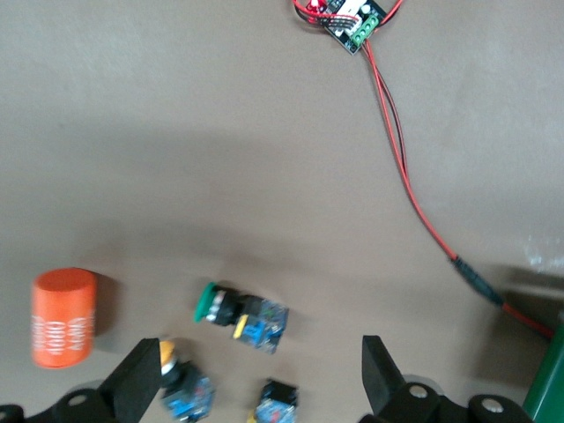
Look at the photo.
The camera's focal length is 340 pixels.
How far is the orange cylinder laterally from where the fingertips are? Reply in plain English. Answer: The side-to-side move that centers the gripper on the orange cylinder is 0.182 m to the left.
Would the orange cylinder remain out ahead of the end effector after it moves 0.05 m forward? (yes/no) Answer: yes
